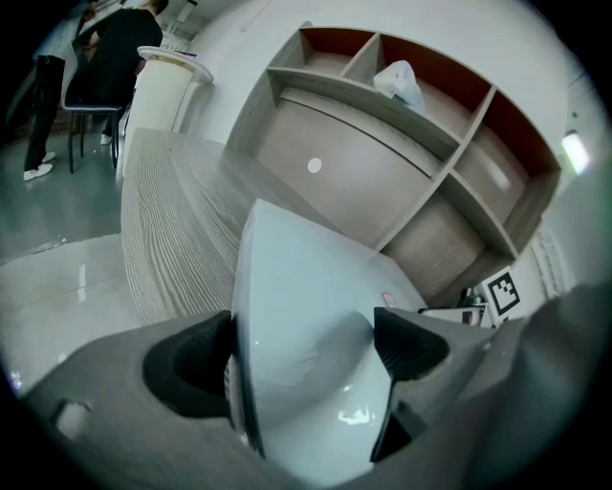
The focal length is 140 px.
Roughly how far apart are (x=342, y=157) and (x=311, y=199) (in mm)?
165

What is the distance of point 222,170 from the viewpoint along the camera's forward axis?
0.298 m

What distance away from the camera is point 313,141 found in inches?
16.37

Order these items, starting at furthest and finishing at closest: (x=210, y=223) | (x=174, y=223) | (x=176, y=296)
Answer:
(x=210, y=223) → (x=174, y=223) → (x=176, y=296)

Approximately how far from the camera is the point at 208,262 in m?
0.134

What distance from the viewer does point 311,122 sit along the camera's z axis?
401 mm

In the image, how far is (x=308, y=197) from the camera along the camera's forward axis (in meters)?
0.470

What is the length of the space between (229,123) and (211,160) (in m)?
0.532

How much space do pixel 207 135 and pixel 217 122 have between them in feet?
0.466

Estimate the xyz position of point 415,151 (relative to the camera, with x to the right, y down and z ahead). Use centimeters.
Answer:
(28.2, -23.8, 28.1)

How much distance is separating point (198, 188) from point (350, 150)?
39.8 cm

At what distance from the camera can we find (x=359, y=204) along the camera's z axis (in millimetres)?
396

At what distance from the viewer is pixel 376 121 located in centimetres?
30.3

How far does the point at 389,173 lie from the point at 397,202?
0.081 metres

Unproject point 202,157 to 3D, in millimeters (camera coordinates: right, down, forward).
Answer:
(-270, -225, 294)

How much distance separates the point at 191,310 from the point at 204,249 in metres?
0.070

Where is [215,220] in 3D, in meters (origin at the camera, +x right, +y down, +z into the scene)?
(-0.126, -0.033, 0.180)

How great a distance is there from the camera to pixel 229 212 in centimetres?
20.9

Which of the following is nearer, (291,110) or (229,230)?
(229,230)

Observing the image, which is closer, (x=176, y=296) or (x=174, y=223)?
(x=176, y=296)

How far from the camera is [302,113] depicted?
40.5 cm

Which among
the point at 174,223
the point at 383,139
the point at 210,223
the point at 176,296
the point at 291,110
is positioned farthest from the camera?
the point at 291,110
